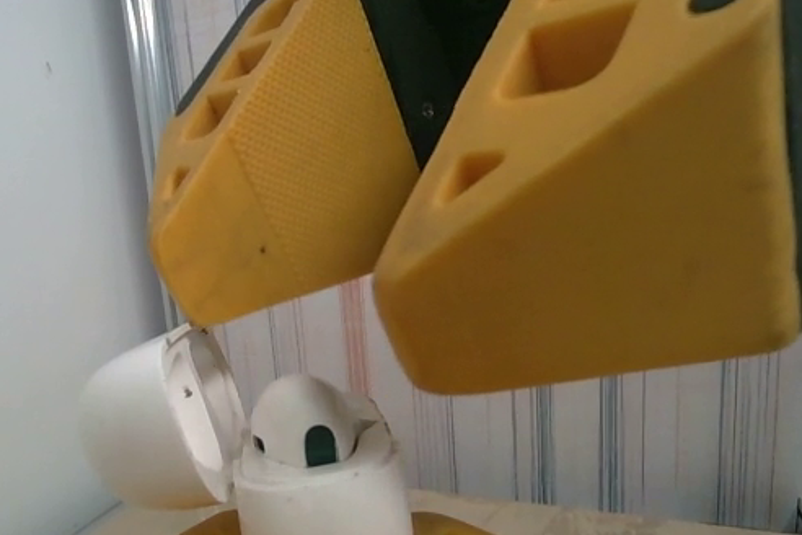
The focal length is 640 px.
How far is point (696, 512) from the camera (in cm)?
68.4
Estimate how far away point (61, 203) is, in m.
0.78
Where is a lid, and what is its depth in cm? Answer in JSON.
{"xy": [163, 429], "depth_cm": 7.3}
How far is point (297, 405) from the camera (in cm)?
7.4
